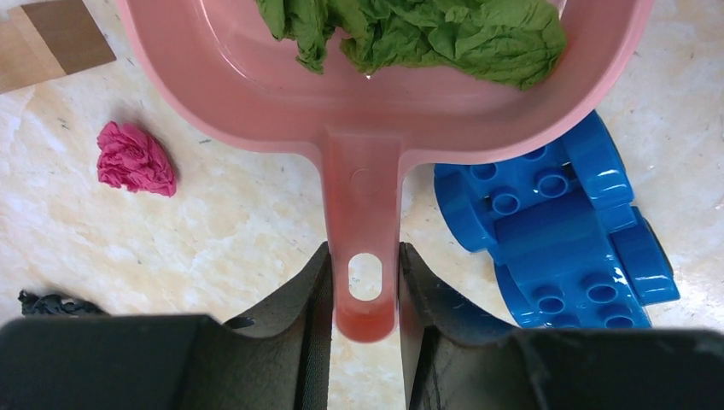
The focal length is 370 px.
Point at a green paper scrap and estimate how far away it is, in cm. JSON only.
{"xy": [496, 38], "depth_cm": 10.8}
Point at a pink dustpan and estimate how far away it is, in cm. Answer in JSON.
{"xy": [376, 125], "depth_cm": 12.4}
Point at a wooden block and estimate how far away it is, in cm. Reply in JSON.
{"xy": [54, 44], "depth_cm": 13.6}
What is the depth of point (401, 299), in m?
0.121
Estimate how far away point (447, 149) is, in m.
0.111
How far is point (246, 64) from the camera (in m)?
0.139
